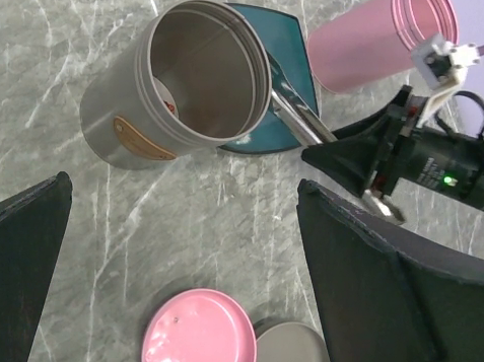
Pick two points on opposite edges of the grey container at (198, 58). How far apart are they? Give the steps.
Physical size ≈ 17.6 cm
Edges: (112, 164), (250, 26)
Apparent size = sqrt((250 - 112)^2 + (164 - 26)^2) = 195 px
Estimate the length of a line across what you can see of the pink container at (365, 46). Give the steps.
Physical size ≈ 9.6 cm
Edges: (363, 4), (399, 71)
Apparent size = sqrt((399 - 363)^2 + (71 - 4)^2) = 76 px
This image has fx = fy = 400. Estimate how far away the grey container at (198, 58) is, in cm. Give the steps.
Depth = focal length * physical size / apparent size = 400 * 17.6 / 195 = 36.1 cm
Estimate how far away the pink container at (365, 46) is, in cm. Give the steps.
Depth = focal length * physical size / apparent size = 400 * 9.6 / 76 = 50.5 cm
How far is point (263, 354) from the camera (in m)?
0.426
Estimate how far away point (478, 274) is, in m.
0.064
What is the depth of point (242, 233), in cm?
45.1
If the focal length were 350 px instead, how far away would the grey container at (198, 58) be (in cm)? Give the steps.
Depth = focal length * physical size / apparent size = 350 * 17.6 / 195 = 31.6 cm
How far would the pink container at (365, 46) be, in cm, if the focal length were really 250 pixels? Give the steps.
Depth = focal length * physical size / apparent size = 250 * 9.6 / 76 = 31.6 cm
